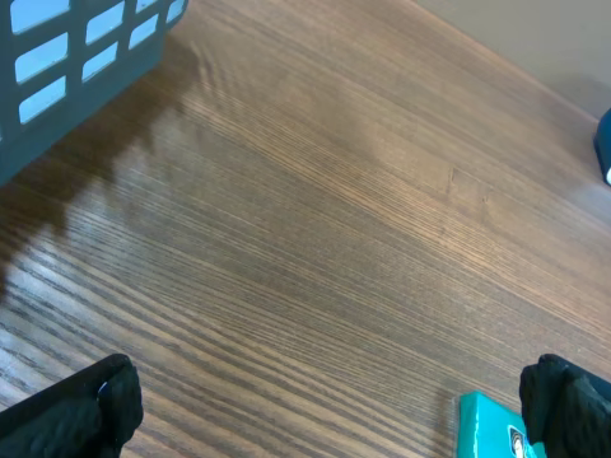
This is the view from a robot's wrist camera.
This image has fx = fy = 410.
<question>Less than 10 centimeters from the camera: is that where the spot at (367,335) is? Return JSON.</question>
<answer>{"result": false}</answer>
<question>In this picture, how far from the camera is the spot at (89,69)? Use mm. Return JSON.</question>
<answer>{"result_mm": 197}</answer>
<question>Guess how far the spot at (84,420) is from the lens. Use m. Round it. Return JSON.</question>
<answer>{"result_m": 0.08}</answer>
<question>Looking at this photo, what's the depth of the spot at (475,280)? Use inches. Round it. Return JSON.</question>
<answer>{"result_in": 11}</answer>
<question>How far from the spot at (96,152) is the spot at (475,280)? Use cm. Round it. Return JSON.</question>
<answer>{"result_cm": 25}</answer>
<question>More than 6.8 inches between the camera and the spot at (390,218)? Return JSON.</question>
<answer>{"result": true}</answer>
